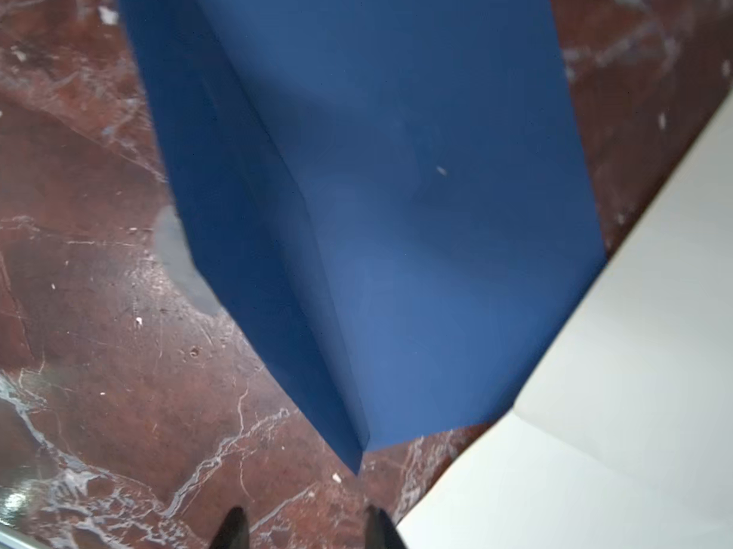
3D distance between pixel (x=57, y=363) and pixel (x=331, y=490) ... 15cm
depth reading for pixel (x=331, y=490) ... 20cm
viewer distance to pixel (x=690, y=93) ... 14cm
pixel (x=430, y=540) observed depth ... 20cm
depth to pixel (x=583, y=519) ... 19cm
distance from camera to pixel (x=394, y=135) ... 15cm
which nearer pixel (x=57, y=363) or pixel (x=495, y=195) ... pixel (x=495, y=195)
